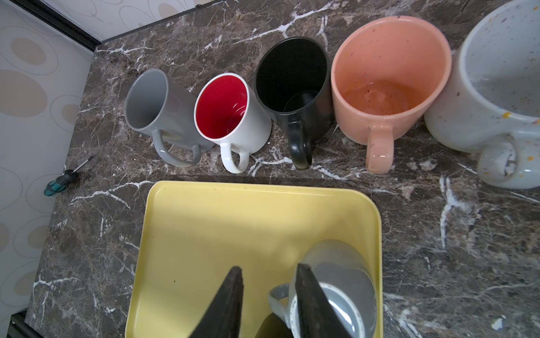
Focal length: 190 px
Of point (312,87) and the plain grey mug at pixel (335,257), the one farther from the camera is point (312,87).
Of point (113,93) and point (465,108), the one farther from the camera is point (113,93).
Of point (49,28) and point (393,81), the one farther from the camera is point (49,28).
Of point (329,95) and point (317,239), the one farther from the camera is point (317,239).
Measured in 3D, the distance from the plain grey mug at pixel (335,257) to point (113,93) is 619 mm.
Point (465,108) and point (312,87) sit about 162 mm from each other.
